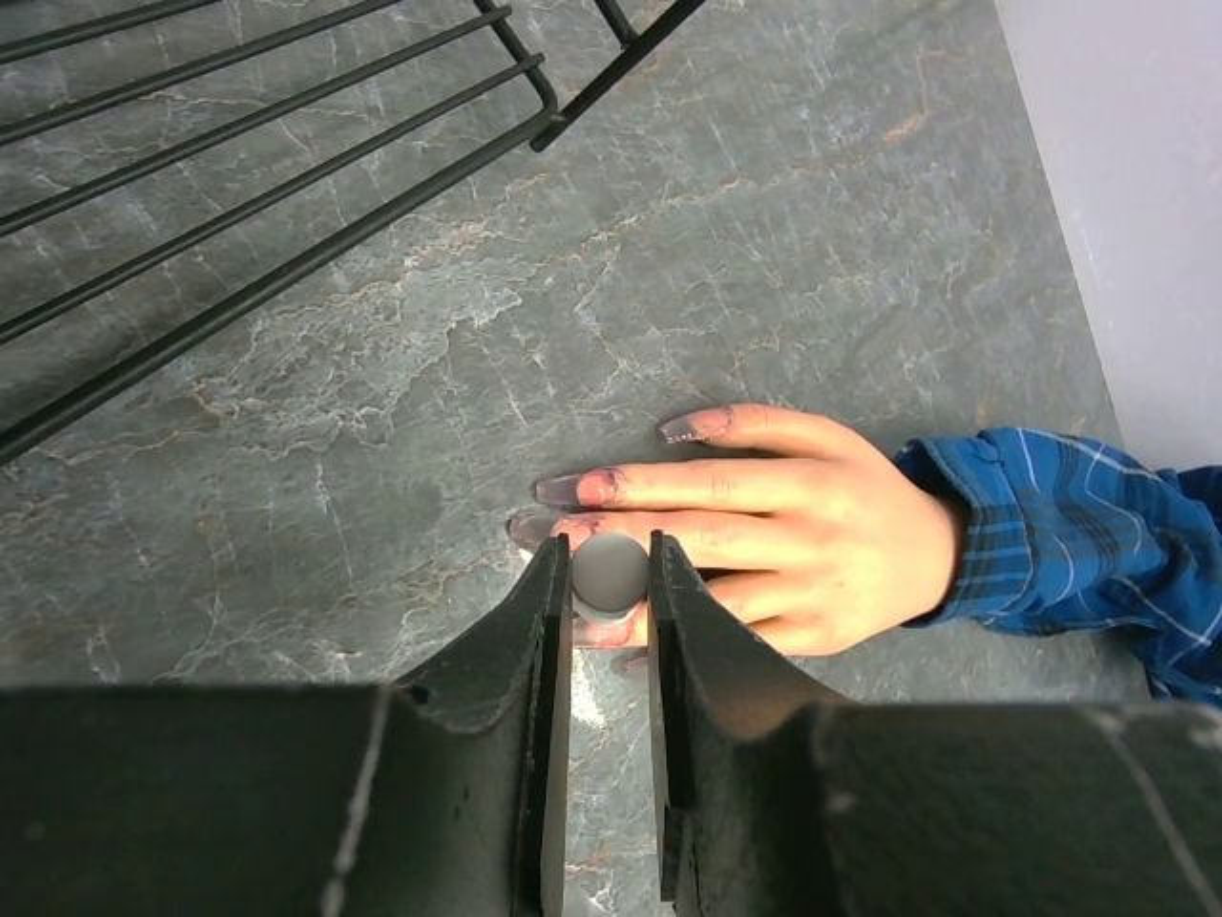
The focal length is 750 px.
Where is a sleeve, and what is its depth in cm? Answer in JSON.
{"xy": [1089, 539], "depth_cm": 38.1}
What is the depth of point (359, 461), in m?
0.19
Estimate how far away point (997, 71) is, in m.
0.59
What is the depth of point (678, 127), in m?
0.30
